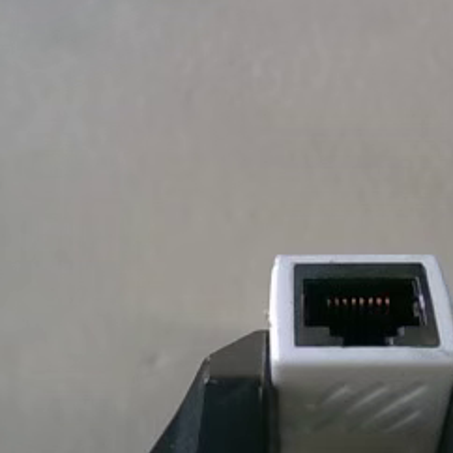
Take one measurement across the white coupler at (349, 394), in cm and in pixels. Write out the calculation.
Physical span ≈ 1.9 cm
Edge pixels: (277, 394), (450, 394)
Span in the image = 450 − 277 = 173 px
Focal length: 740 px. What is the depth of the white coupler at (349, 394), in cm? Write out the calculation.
Distance from the camera = focal length × physical span / span in the image = 740 × 1.9 / 173 = 8.1 cm
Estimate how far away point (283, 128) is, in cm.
14.7
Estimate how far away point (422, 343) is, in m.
0.080
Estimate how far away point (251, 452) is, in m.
0.069
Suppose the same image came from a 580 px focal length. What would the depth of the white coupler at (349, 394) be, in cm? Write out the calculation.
Distance from the camera = focal length × physical span / span in the image = 580 × 1.9 / 173 = 6.4 cm
